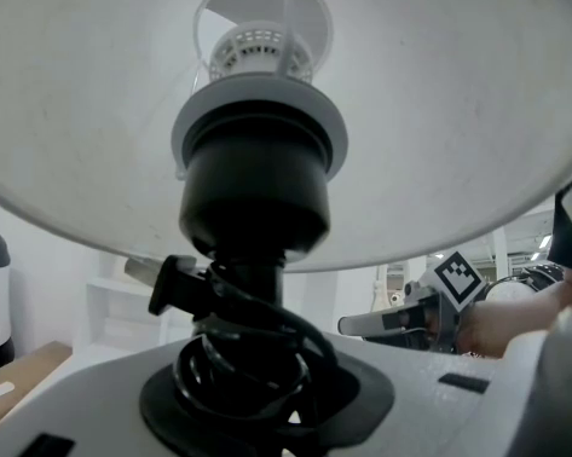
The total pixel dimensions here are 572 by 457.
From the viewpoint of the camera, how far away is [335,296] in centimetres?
82.2

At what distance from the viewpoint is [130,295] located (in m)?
0.56

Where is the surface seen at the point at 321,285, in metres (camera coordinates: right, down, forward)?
(0.186, 0.296, 0.917)

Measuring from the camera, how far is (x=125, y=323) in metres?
0.52

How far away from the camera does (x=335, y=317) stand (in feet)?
2.63

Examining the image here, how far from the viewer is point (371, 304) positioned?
134.5cm

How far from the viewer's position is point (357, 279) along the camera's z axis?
1.29 meters

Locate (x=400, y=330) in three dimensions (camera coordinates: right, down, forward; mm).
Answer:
(145, 123, 190)

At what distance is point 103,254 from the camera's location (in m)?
0.44

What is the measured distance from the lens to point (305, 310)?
0.96m

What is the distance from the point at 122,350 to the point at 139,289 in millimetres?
270

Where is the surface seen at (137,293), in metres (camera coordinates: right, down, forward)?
(-0.448, 0.192, 0.425)

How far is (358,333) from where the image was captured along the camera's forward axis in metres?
0.21
